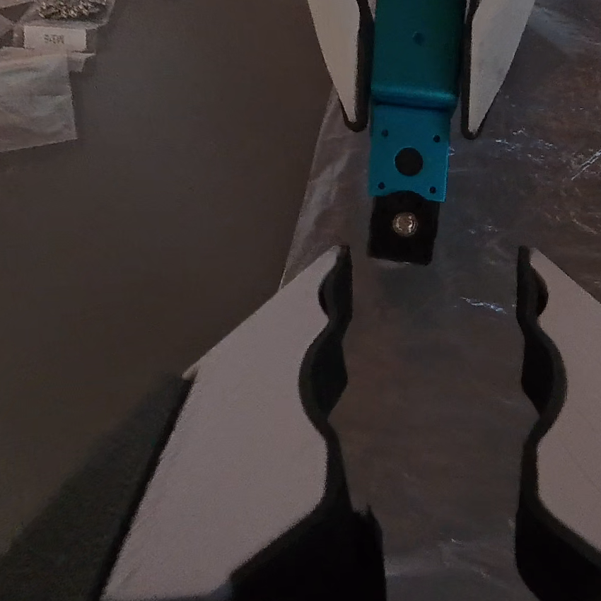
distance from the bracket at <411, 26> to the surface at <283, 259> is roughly 9.8 centimetres
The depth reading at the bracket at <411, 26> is 15.5 centimetres.
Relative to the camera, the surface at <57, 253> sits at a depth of 24.7 centimetres.
